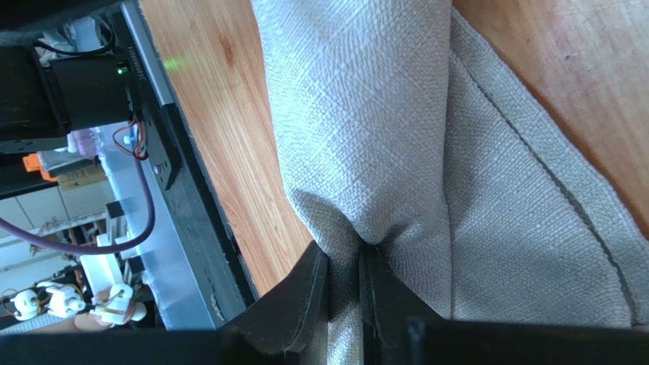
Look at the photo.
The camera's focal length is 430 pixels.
> distance camera the napkin at <373, 89>
4.2 inches
> How far is the napkin at <373, 89> away from the surface at <323, 184>?
1.1 inches
> Tell me if the surface at <295, 75> is nearer to the camera than 10 inches. (yes/no)
yes
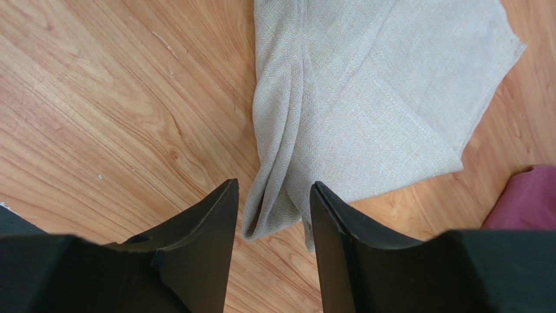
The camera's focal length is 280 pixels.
> distance camera the napkin at <365, 97>
8.8 inches
> How far is the surface at <361, 168> away from the napkin at <365, 97>?
2.2 inches
> Tell me if the surface at <213, 148> is nearer to the camera than 5 inches. (yes/no)
no
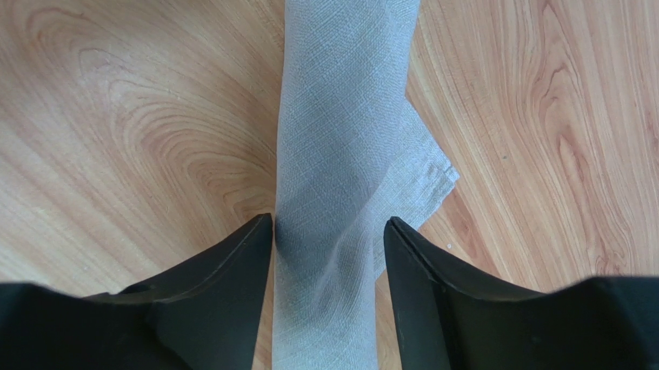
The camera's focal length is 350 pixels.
> distance camera the surface at <411, 242>
4.3 inches
> How far is the napkin at <344, 112> away from the surface at <453, 245>?
5.0 inches
> Tell me if the napkin at <344, 112> is nearer to the camera than 10 inches. (yes/no)
yes
